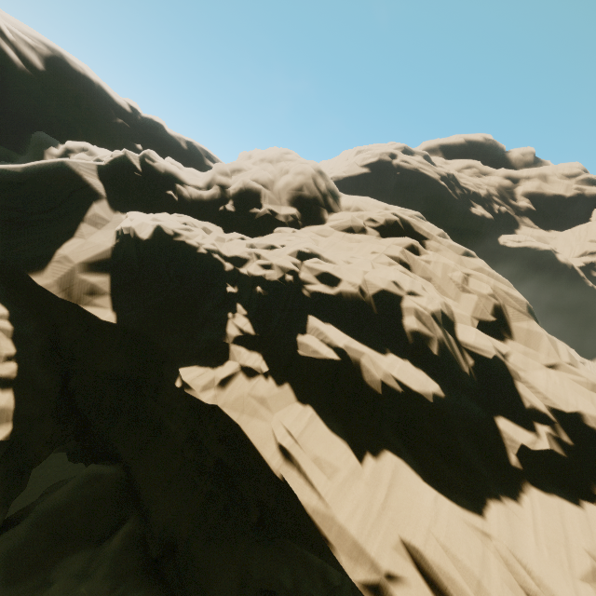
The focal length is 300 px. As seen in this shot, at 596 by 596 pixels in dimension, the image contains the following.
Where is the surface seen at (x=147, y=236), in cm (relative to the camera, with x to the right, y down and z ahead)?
(-720, -296, 1426)

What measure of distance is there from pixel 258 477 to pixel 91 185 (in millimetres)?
17847

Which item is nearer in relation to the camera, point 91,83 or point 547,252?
point 91,83

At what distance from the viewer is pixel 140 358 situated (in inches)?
525

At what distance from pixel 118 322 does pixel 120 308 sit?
84 centimetres

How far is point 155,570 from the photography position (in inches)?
454

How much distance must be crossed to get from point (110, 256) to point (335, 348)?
40.1 ft

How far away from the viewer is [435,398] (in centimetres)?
1035

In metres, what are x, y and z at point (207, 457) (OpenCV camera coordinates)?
(-3.52, 6.20, 11.56)

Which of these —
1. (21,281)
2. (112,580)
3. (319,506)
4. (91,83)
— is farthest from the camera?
(91,83)

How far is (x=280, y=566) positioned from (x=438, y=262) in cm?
1588

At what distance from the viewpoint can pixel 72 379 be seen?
1375 centimetres

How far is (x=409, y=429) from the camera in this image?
10719 mm

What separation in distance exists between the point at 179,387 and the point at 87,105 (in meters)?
40.9

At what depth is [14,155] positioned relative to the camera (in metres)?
28.5

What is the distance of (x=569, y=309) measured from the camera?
50156 mm

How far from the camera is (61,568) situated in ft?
33.8

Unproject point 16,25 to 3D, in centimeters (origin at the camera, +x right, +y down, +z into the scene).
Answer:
(-2843, -2749, 3008)

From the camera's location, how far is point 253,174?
2197 cm

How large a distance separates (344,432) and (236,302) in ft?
25.5

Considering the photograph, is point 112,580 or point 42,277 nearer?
point 112,580

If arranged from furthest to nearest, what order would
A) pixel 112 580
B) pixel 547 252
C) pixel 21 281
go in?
1. pixel 547 252
2. pixel 21 281
3. pixel 112 580
